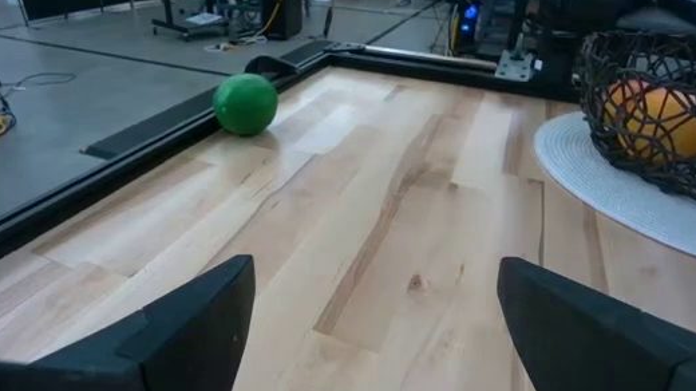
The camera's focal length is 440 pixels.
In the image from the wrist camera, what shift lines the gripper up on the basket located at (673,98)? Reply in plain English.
For a straight-on approach to the basket located at (673,98), shift the end effector 298 mm to the right and 7 mm up.

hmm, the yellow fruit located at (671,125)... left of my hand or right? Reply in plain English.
Relative to the end effector, the yellow fruit located at (671,125) falls on the right.

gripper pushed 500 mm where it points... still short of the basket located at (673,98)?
No.

